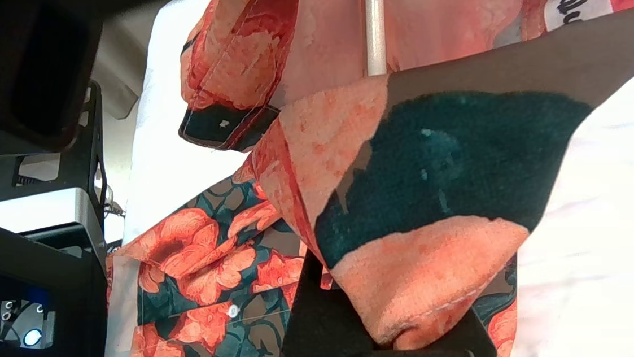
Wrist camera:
Estimate how far pixel [633, 96] lies from pixel [175, 339] in the physical scene.
[A] 51.5 cm
[B] 89.1 cm
Answer: [A]
What is the distance between the camera and pixel [633, 246]?
[A] 28.7 cm
[B] 16.1 cm
Answer: [A]
How far from the camera would you say pixel [603, 130] is?
[A] 73.0 cm
[B] 33.5 cm
[C] 15.4 cm
Answer: [B]
How much distance lies between pixel [65, 268] and pixel [633, 246], point to point?
[A] 85.2 cm
[B] 57.9 cm
[C] 125.5 cm
[D] 184.7 cm
Answer: [B]
How much distance separates the camera from pixel [175, 339]?
[A] 25.1 cm
[B] 36.5 cm
Answer: [B]
Which is farther away in this picture, pixel [65, 268] or pixel [612, 232]?
[A] pixel [65, 268]
[B] pixel [612, 232]
Answer: [A]
In this photo, does pixel [633, 96] lie less than 25 cm from the point the shot was taken from?
[A] Yes
[B] No
Answer: [B]
depth of pixel [60, 168]
[A] 27.6 cm
[B] 101.1 cm
[C] 52.8 cm
Answer: [C]
